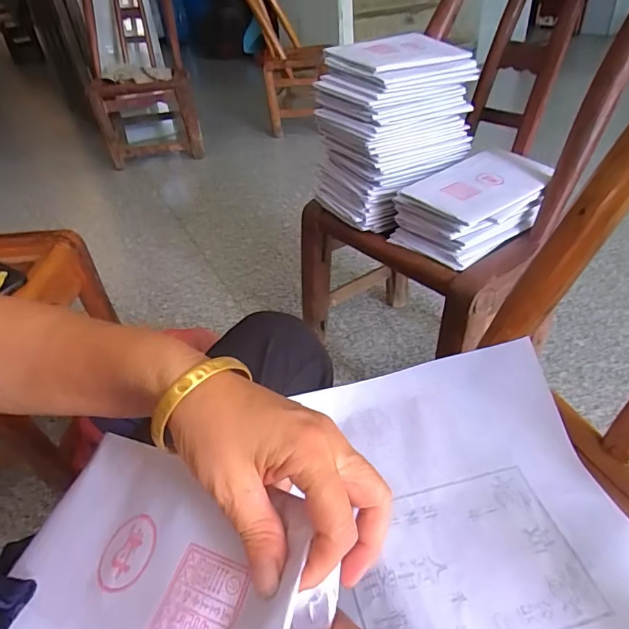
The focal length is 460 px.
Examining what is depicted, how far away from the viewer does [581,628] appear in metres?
0.315

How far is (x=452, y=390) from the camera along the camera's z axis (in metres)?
0.445

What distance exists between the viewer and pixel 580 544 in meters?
0.359

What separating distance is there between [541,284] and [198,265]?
43.10 inches

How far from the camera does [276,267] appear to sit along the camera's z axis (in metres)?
1.261

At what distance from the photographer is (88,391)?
263 millimetres

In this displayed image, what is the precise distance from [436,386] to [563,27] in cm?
59.4

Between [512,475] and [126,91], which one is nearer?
[512,475]

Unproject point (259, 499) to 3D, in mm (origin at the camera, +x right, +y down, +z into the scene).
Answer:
(-25, 86, 214)

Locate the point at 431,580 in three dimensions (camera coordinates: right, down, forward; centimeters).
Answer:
(8.6, 19.6, 33.9)

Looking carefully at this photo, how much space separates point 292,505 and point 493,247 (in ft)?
1.816

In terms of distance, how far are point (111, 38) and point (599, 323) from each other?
2.147 metres

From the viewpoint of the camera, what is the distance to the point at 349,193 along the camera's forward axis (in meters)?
0.725

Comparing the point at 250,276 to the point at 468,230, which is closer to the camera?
the point at 468,230

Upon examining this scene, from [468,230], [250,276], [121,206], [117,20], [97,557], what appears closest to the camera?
[97,557]

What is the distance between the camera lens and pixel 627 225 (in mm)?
1303

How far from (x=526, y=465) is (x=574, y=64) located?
2.629ft

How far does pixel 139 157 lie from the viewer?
1972mm

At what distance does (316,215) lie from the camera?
79.8 centimetres

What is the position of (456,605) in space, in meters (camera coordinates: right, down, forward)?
(0.101, 0.206, 0.327)

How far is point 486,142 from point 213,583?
780mm

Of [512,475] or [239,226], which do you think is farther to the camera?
[239,226]

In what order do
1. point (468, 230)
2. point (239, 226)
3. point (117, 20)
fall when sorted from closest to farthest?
point (468, 230) < point (239, 226) < point (117, 20)
